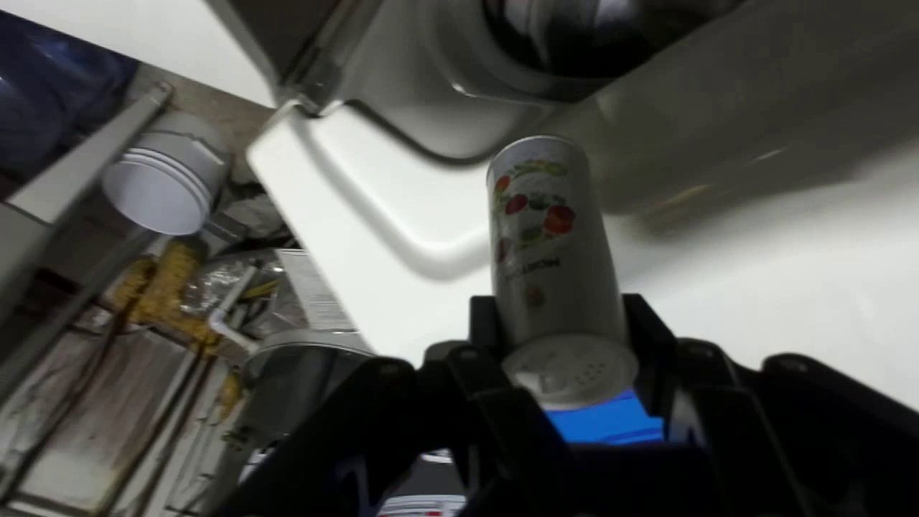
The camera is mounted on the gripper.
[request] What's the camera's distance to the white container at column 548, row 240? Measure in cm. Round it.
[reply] 15 centimetres
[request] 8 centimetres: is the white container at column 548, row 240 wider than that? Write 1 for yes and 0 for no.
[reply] 0
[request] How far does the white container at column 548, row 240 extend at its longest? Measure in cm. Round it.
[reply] 9 centimetres
